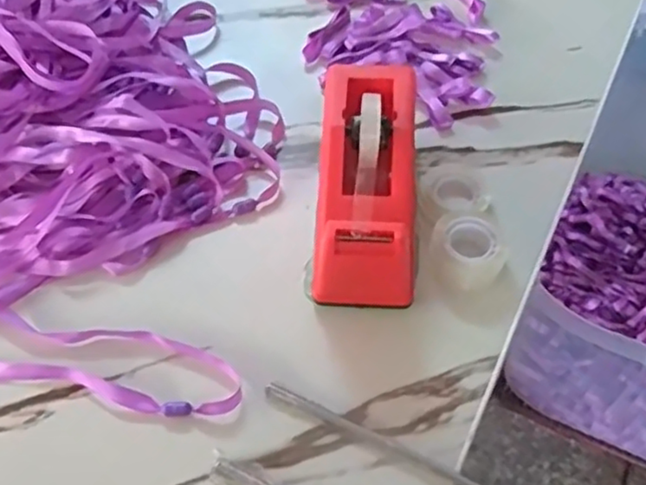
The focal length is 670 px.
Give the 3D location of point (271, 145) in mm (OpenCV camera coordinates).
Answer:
(-38, -72, 490)

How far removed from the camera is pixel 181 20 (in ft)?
1.88

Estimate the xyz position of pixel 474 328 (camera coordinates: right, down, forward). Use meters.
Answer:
(0.092, 0.052, 0.404)

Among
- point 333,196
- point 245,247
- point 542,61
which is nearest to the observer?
point 333,196

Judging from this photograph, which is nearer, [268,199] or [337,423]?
[337,423]

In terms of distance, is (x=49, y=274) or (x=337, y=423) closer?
(x=337, y=423)

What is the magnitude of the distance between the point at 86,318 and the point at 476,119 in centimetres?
31.4

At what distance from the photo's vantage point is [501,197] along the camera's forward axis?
46.2 cm

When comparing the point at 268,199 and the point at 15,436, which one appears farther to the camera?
the point at 268,199

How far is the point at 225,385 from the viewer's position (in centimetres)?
37.3

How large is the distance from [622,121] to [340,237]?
3.733 ft

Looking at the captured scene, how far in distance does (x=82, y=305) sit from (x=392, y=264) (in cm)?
20.1

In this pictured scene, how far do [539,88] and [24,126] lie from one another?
38.7 centimetres

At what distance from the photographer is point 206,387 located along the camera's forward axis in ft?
1.24

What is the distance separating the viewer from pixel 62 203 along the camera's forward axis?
0.44 meters

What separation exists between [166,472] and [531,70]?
407 millimetres

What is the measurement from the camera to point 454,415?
1.225 feet

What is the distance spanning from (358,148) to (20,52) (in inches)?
10.99

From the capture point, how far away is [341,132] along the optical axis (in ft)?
1.35

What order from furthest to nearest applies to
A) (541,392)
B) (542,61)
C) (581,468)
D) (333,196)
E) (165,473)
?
(581,468), (541,392), (542,61), (333,196), (165,473)

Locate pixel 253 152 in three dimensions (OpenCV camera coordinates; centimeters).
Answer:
(-5.1, -6.6, 48.8)

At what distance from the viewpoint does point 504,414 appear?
3.789ft

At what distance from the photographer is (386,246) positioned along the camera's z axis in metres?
0.36
